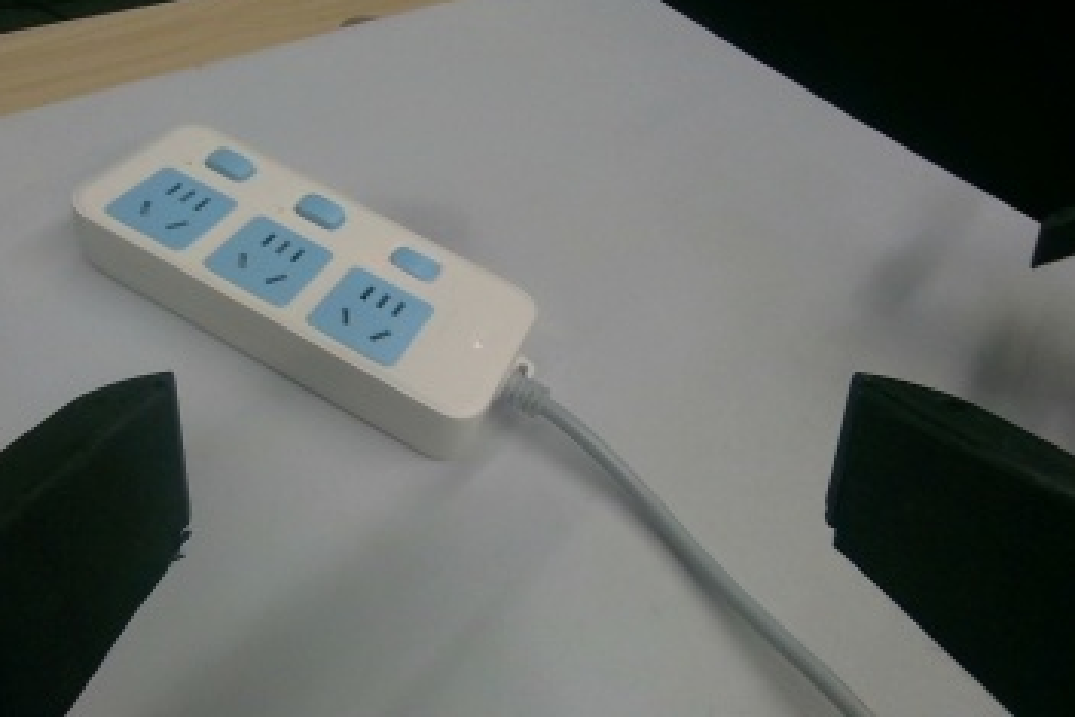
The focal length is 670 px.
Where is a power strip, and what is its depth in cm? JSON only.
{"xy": [322, 288], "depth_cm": 23.5}
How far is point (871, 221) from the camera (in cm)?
41.1
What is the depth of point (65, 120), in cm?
29.8
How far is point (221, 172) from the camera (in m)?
0.258
